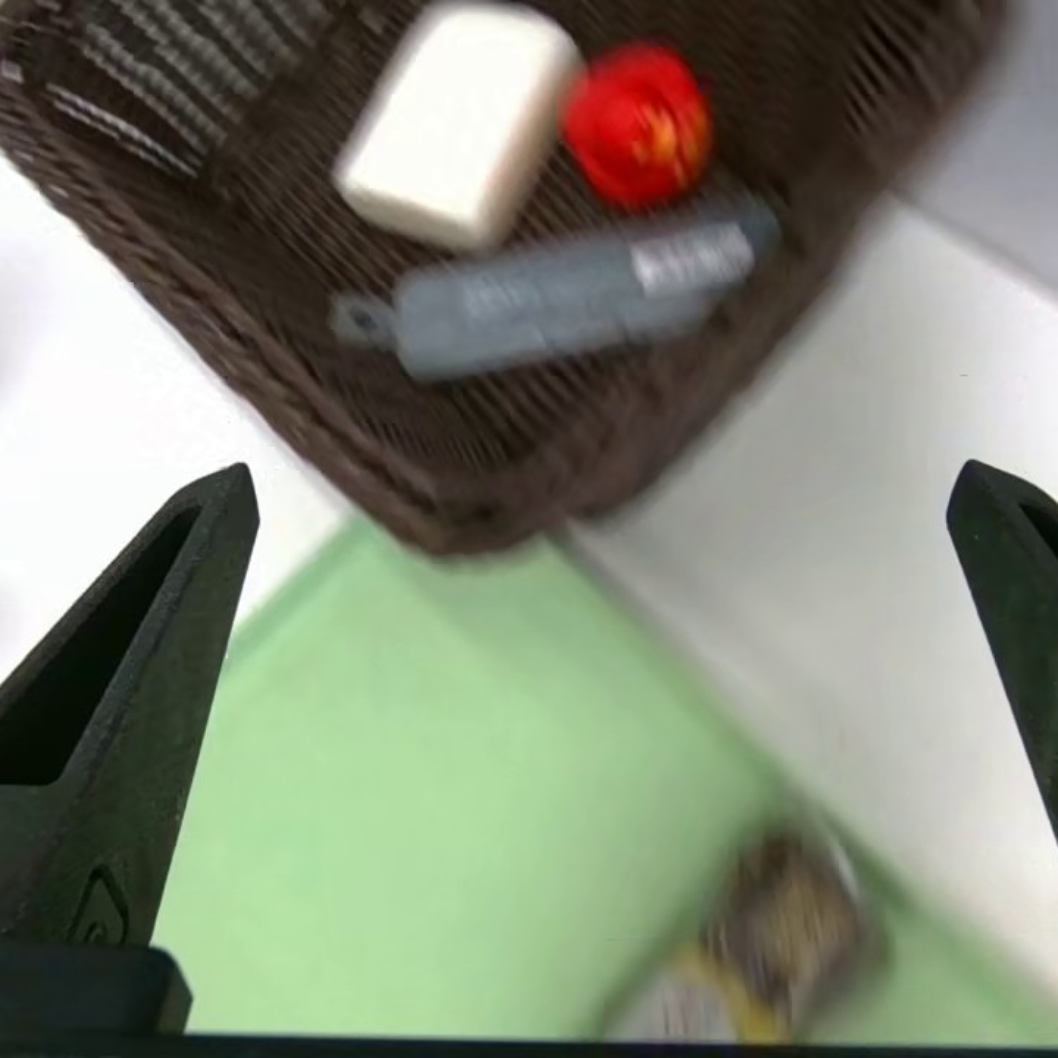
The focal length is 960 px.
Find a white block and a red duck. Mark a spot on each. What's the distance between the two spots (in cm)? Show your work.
White block: pixel (459, 124), depth ~ 32.6 cm
Red duck: pixel (637, 121), depth ~ 31.0 cm
Gap in the image plane ~ 5.9 cm
Depth gap = 32.6 - 31.0 = 1.6 cm
Total distance = sqrt(gap in the image plane**2 + depth gap**2) = sqrt(5.9**2 + 1.6**2) = 6.1 cm
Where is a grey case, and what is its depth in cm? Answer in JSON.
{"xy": [554, 300], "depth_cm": 30.3}
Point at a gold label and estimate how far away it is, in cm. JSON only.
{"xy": [782, 942], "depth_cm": 22.4}
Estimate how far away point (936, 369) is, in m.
0.302
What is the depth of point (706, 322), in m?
0.209
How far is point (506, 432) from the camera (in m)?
0.308
